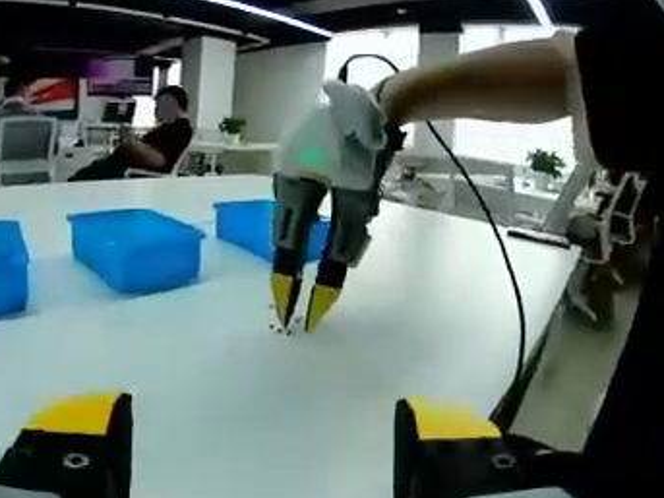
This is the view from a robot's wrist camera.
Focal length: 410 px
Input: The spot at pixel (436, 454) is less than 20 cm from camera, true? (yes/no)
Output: Yes.
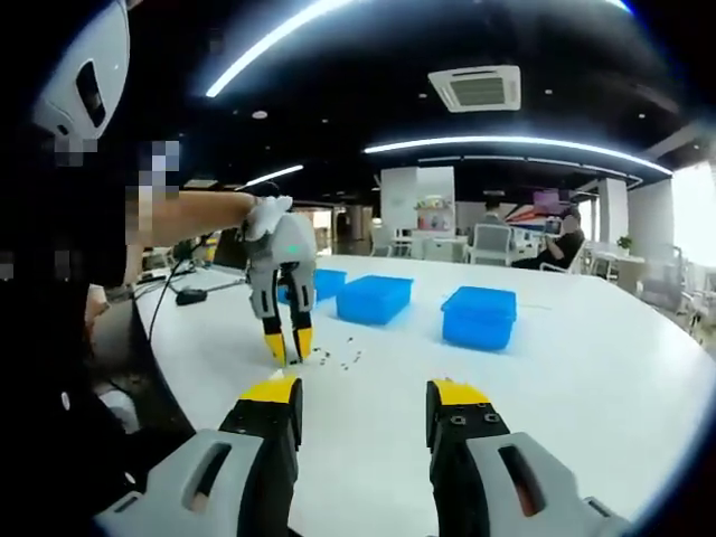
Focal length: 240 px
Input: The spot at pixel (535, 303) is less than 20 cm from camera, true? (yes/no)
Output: No.
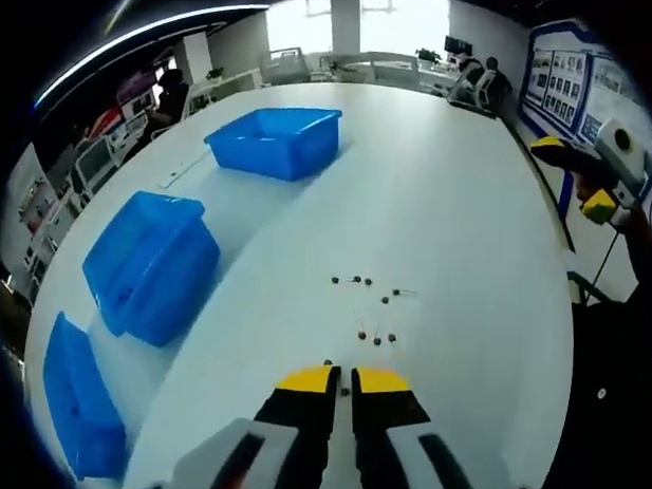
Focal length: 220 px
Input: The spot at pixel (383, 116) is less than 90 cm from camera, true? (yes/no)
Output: Yes.
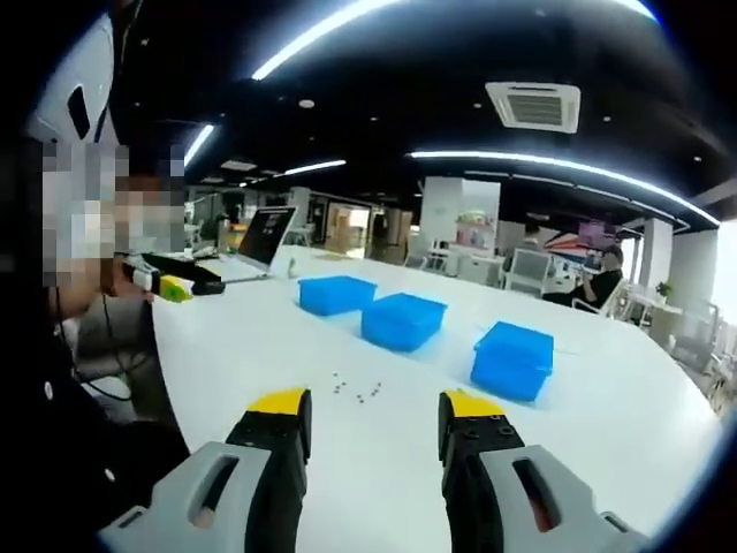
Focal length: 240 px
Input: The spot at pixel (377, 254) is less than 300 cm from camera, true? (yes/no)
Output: No.
